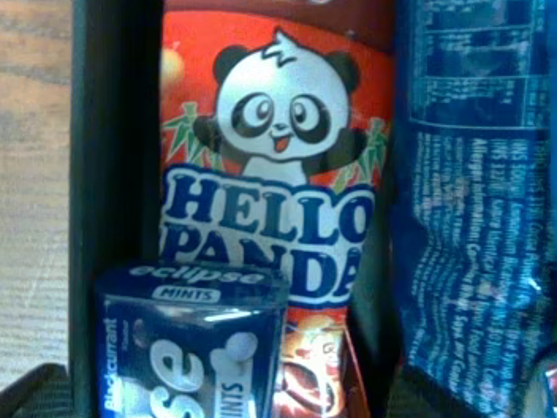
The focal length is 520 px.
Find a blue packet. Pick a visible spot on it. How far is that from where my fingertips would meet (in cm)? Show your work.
Where the fingertips would meet: pixel (220, 394), depth ≈ 9.5 cm
Blue packet: pixel (192, 315), depth ≈ 9.9 cm
Forward = object depth − fingertip depth = 9.9 − 9.5 = 0.4 cm
Right of the fingertips ≈ -0.5 cm
Down from the fingertips ≈ -1.4 cm
Total distance = √(forward² + right² + down²) = √(0.4² + (-0.5)² + (-1.4)²) = 1.5 cm
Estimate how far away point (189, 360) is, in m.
0.100
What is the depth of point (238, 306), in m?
0.099
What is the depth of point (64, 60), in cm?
17.0
